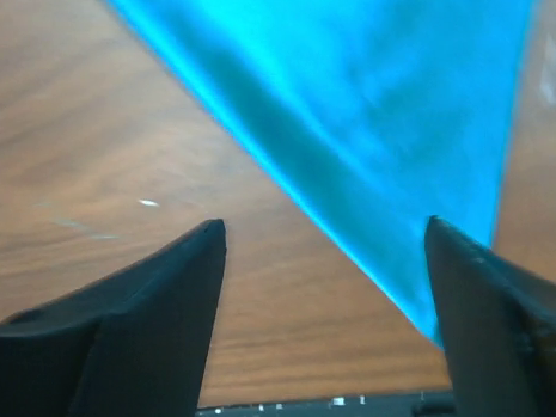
Lateral shift needed to align the end effector with the cloth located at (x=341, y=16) in millimeters? Return JSON. Count right as positive.
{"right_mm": 7}
How far should the end effector advance along its axis to be level with the cloth in millimeters? Return JSON.
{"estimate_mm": 96}
